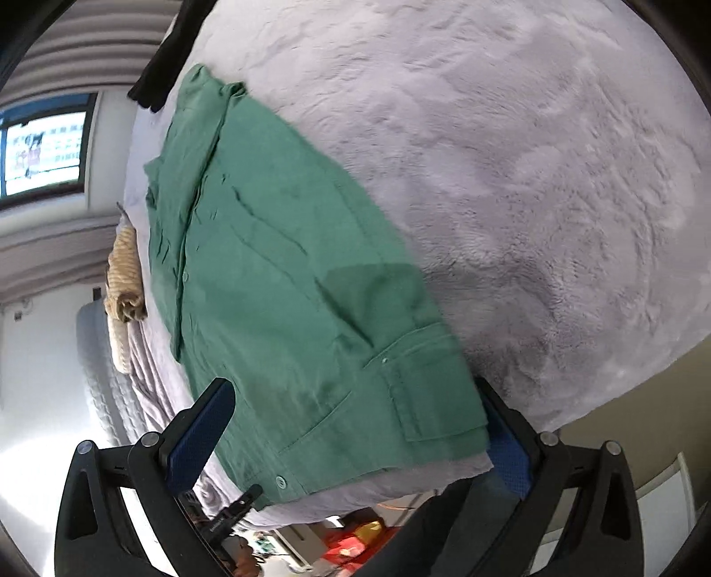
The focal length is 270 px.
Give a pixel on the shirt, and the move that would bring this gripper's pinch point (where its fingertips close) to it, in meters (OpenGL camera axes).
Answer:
[288, 275], offset (-0.036, 0.052, -0.024)

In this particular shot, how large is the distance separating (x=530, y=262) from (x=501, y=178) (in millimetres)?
32

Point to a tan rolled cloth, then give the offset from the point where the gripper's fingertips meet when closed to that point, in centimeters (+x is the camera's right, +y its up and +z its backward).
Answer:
[124,275], offset (-84.8, 13.8, -64.4)

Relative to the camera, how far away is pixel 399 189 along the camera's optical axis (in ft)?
0.350

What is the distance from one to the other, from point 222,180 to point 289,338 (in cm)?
16.2

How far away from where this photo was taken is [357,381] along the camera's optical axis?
13.0 cm

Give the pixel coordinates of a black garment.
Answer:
[164, 58]

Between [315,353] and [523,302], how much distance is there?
108 mm

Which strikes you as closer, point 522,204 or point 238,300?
point 522,204

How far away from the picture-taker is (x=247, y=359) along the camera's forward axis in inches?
8.38

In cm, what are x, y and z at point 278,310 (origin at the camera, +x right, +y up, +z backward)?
(-4.4, -0.5, -16.7)

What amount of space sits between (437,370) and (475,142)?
0.288ft

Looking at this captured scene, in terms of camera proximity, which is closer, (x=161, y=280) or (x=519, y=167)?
(x=519, y=167)

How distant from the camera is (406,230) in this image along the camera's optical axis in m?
0.107

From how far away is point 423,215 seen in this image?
10.2 centimetres

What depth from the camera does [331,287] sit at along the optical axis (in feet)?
0.413

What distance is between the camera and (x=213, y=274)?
244 mm

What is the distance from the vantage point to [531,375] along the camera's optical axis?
8.4 cm

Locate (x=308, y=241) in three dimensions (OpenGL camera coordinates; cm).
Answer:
(-2.1, 3.1, -13.5)

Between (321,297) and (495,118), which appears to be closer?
(495,118)
